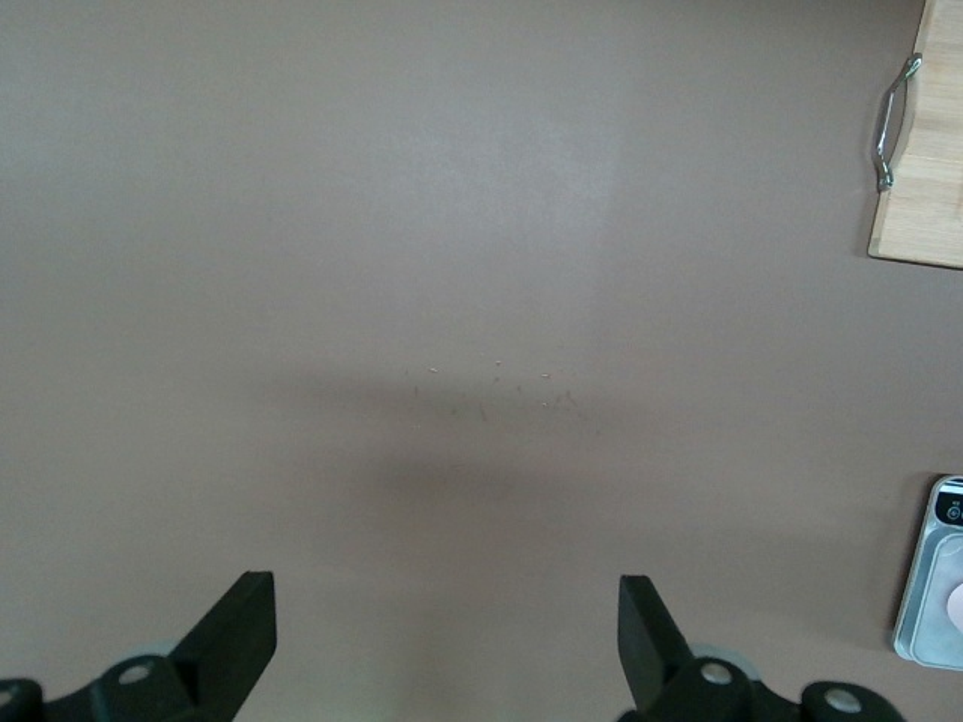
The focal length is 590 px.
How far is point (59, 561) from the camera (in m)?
0.616
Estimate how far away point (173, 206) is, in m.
0.553
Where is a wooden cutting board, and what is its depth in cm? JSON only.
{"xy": [918, 226], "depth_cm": 54.4}
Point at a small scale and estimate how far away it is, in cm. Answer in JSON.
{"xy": [927, 638], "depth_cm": 58.3}
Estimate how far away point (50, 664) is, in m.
0.636
